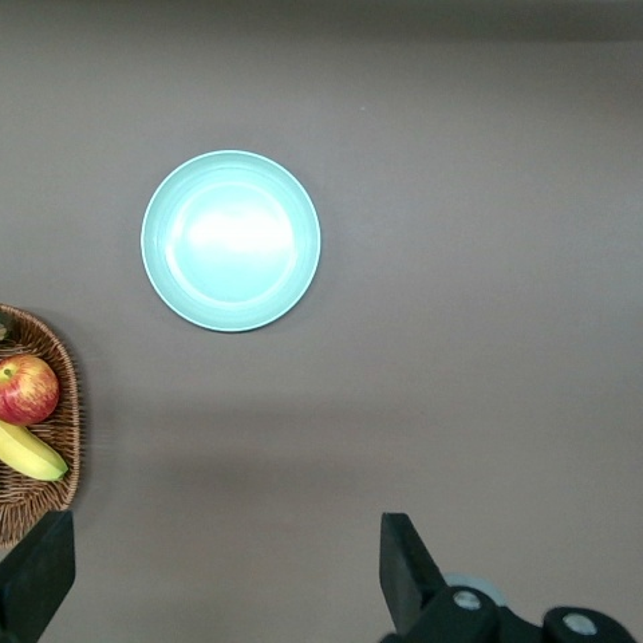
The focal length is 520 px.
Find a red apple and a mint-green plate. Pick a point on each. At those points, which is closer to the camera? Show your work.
Red apple: pixel (20, 391), depth ≈ 53.1 cm
Mint-green plate: pixel (232, 227), depth ≈ 58.5 cm
Comparison: 53.1 < 58.5
Closer to the camera: red apple
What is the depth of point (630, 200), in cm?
59.3
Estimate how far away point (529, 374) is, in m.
0.60
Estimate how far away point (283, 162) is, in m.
0.59
